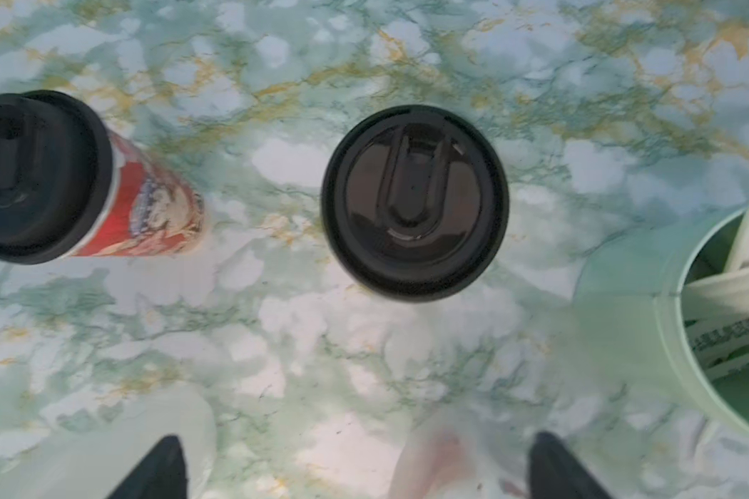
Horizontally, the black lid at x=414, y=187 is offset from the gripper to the right.
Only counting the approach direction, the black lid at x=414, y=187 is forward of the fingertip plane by 12.8 cm.
